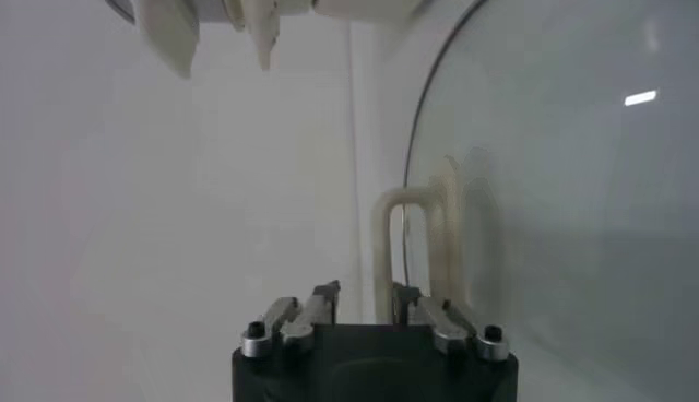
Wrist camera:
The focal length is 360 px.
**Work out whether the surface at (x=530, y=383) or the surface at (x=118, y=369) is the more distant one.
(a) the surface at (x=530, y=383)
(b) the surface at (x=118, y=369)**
(b) the surface at (x=118, y=369)

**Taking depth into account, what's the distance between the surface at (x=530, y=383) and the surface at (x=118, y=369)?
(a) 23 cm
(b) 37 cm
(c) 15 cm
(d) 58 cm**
(d) 58 cm

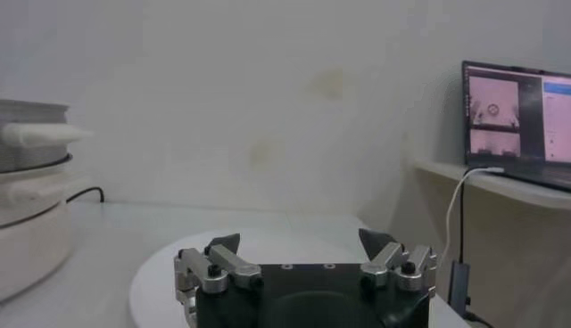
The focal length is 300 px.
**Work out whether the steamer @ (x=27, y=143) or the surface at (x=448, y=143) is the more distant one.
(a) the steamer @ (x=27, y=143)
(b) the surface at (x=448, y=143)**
(b) the surface at (x=448, y=143)

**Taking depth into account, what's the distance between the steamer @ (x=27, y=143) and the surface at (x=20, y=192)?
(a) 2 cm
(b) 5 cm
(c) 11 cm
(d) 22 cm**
(b) 5 cm

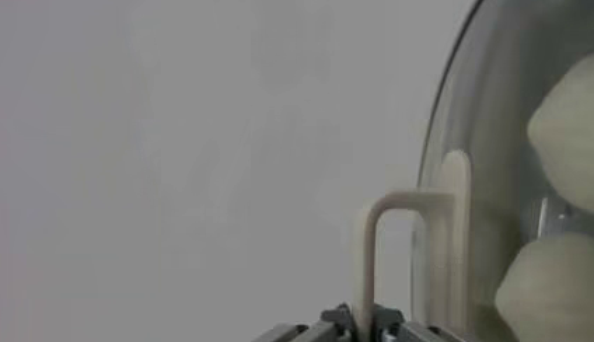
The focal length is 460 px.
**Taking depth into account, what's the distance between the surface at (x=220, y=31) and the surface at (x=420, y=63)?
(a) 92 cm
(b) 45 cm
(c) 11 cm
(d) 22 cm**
(d) 22 cm

